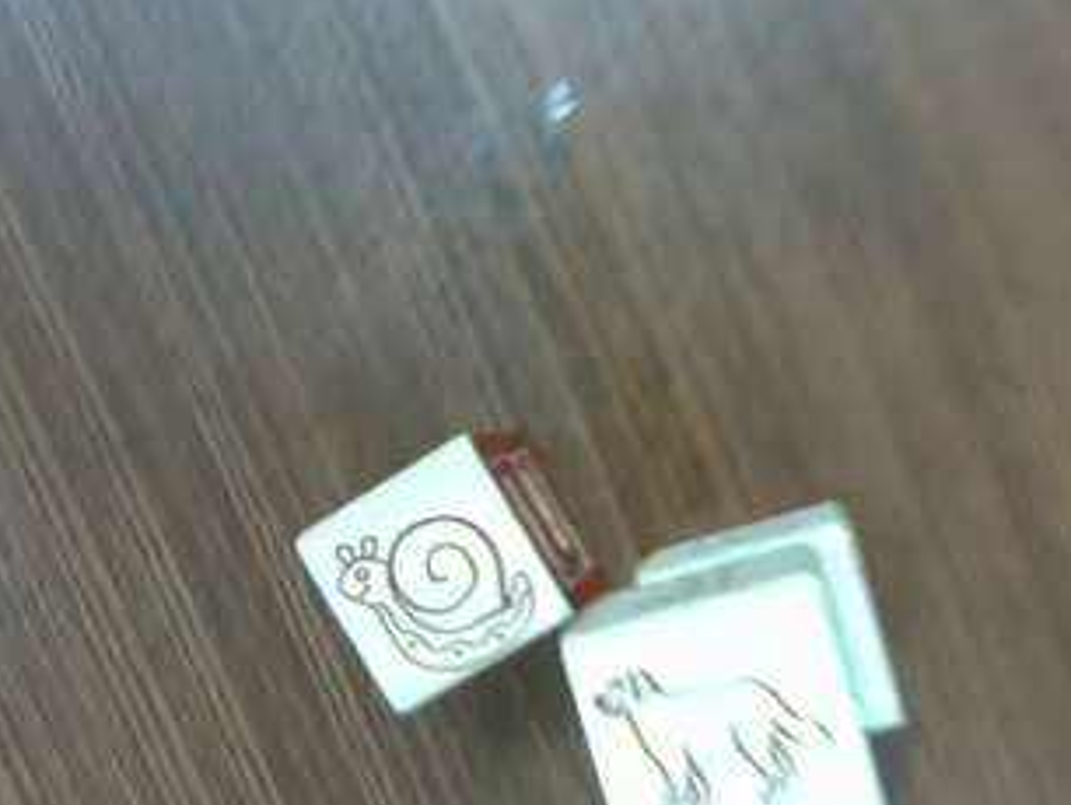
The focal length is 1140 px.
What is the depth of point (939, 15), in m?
0.174
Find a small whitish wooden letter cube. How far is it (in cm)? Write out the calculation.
Pixel: (453, 568)
Endpoints: (400, 474), (503, 657)
Span in the image = √((503 − 400)² + (657 − 474)²) = 210 px
True span ≈ 3.0 cm
Distance = focal length × true span / span in the image = 1140 × 3.0 / 210 = 16.3 cm
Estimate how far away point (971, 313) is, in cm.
17.9
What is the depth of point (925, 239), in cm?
17.8
